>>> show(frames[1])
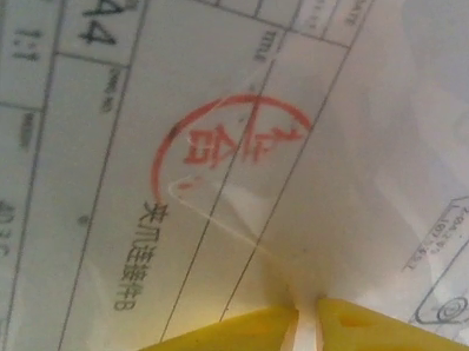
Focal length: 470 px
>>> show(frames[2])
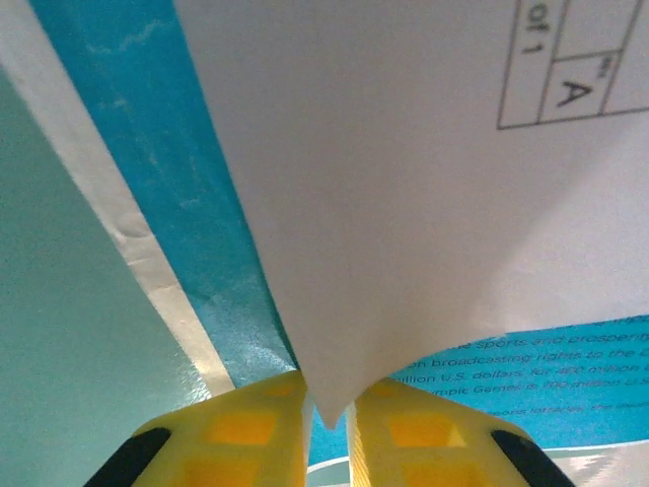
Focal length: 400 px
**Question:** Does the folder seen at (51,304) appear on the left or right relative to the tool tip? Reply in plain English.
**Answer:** Pretty sure it's left.

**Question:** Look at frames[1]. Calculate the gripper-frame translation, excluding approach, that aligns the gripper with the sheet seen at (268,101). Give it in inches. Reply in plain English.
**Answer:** Roughly 0.2 inches left and 2.0 inches up.

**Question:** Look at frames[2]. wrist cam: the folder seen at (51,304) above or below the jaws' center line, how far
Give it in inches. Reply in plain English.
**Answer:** Around 1.2 inches up, I think.

